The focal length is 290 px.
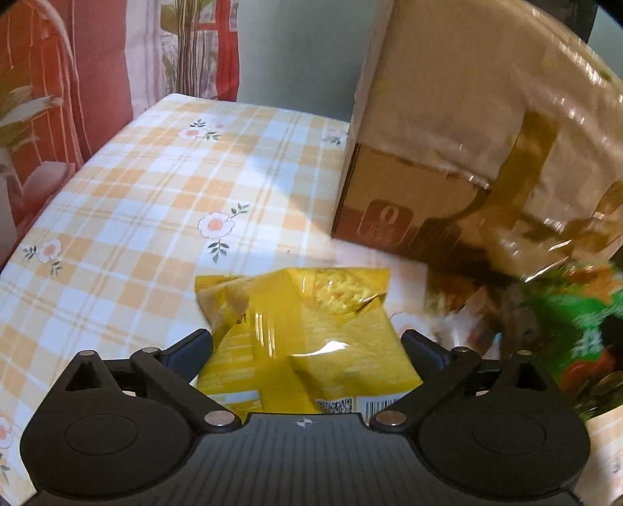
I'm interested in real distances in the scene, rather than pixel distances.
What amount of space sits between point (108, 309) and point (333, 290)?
15.8cm

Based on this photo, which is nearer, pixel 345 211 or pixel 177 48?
pixel 345 211

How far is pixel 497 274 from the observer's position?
226 millimetres

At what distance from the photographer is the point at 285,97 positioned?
110.6cm

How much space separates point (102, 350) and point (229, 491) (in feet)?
0.56

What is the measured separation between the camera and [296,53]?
0.95 metres

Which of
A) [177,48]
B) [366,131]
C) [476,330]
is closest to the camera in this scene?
[366,131]

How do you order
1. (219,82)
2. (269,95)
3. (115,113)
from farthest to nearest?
(269,95)
(219,82)
(115,113)

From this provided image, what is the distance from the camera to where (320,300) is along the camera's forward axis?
0.14 m

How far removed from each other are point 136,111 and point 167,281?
1.225ft

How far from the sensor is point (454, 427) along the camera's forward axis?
52 millimetres

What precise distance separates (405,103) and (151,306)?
0.683 ft

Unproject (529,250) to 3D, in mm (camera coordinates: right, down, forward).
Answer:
(149, -9, 151)

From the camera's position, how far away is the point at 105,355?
0.15 metres

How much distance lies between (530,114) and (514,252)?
9.0cm

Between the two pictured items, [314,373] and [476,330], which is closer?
[314,373]

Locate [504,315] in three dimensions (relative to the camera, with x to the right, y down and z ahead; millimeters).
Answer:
(178, 46, 214)

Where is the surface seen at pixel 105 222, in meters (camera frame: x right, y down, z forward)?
(-0.181, -0.037, 0.217)

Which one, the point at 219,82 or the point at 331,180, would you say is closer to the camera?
the point at 331,180

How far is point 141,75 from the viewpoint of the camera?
34.8 centimetres

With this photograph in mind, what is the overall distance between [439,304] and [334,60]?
128.5 cm

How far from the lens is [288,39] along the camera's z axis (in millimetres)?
885

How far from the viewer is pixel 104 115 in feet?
1.02
